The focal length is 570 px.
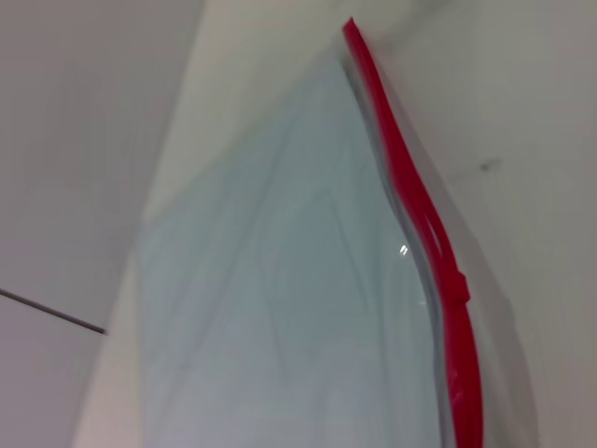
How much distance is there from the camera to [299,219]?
0.30 m

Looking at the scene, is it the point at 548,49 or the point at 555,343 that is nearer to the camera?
the point at 555,343

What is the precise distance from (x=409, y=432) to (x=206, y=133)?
286 millimetres

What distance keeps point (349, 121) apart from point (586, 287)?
162 millimetres

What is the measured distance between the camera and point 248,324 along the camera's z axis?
0.944ft

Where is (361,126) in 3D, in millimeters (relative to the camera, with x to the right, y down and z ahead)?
(37, -53, 302)

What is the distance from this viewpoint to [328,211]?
0.29 metres

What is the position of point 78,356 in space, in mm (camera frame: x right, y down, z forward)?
(-141, 86, 380)

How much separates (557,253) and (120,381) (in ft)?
0.86

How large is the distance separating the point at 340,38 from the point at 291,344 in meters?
0.20

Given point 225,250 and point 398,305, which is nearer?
point 398,305

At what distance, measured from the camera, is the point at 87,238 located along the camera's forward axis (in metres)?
0.40

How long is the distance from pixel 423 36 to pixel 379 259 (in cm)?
13.0

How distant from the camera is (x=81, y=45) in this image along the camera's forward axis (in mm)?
425

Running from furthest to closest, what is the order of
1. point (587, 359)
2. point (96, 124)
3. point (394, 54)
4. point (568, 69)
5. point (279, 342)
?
point (96, 124) > point (394, 54) > point (279, 342) > point (568, 69) > point (587, 359)

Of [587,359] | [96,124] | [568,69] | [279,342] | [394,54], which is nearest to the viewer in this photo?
[587,359]

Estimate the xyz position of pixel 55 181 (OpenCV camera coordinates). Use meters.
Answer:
(-0.161, -0.031, 0.389)

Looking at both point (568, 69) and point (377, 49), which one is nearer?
point (568, 69)

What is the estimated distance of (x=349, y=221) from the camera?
27.2 centimetres

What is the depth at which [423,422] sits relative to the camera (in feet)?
0.65

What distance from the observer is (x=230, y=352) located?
0.29m

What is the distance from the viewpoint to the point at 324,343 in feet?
0.81
